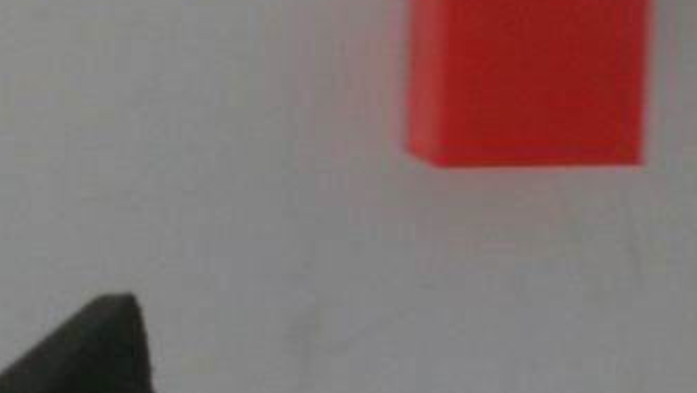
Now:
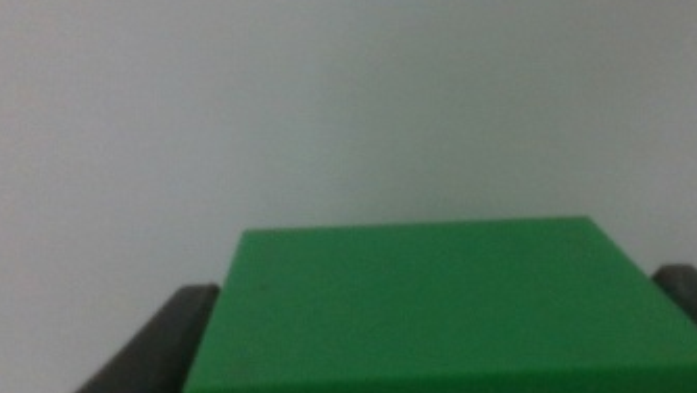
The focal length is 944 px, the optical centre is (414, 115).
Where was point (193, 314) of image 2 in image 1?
on the gripper
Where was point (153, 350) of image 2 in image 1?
on the gripper
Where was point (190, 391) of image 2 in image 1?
on the gripper
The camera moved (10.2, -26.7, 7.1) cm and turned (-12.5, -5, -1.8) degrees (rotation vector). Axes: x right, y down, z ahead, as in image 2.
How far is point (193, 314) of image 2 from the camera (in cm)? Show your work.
In image 1: it moves with the camera, so can't triangulate
Depth by eye: about 10.7 cm
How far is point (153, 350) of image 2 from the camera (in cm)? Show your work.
In image 1: it moves with the camera, so can't triangulate
Depth by eye: about 9.8 cm
